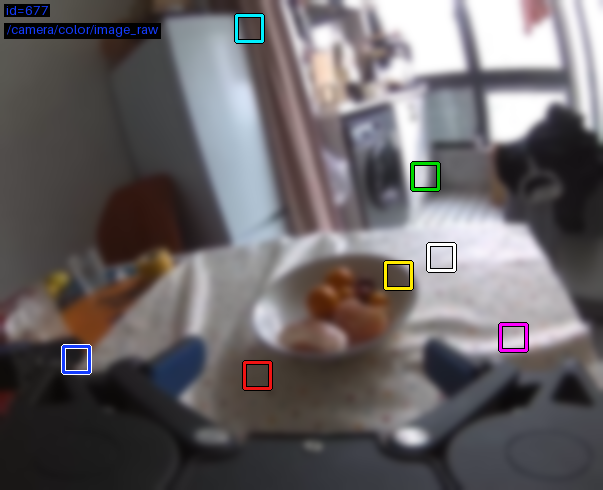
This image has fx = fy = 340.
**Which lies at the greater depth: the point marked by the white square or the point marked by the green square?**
the point marked by the green square

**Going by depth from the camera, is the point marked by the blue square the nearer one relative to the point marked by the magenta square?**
yes

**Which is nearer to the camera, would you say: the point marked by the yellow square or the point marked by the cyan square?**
the point marked by the yellow square

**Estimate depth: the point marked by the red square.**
37.0 centimetres

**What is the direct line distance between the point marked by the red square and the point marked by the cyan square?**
132.1 centimetres

